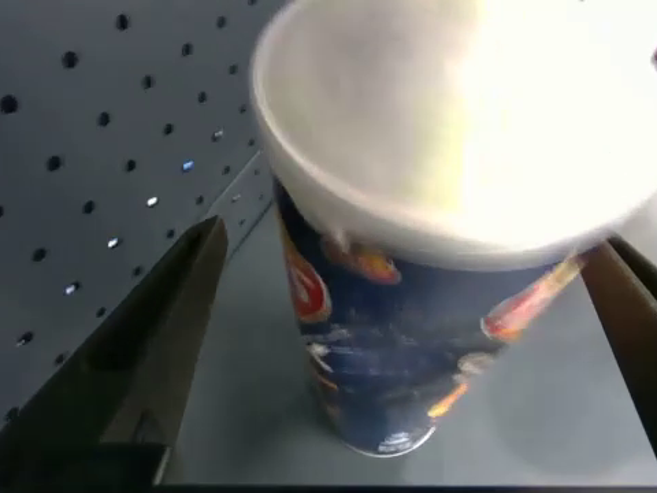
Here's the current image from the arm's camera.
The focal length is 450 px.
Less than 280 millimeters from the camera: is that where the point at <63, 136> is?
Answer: Yes
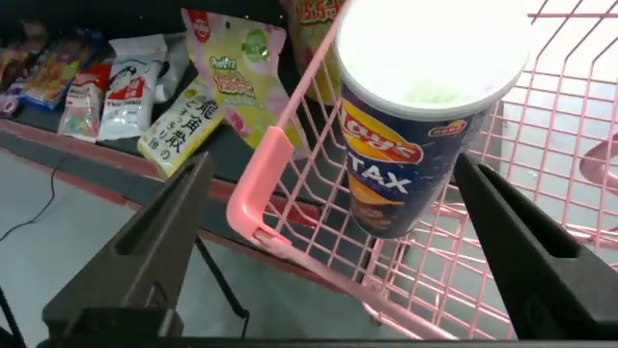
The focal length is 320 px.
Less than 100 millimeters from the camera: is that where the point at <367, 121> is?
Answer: No
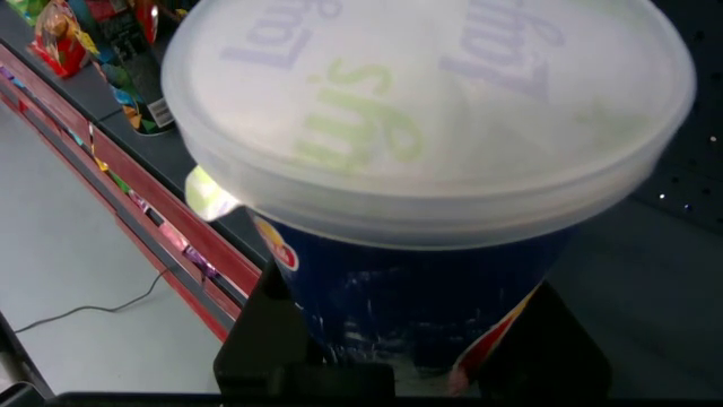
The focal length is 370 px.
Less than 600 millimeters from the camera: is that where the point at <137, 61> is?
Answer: Yes
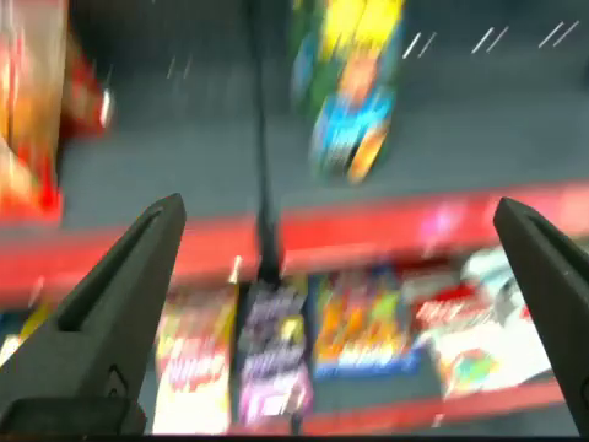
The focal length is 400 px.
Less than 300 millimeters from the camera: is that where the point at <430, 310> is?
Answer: No
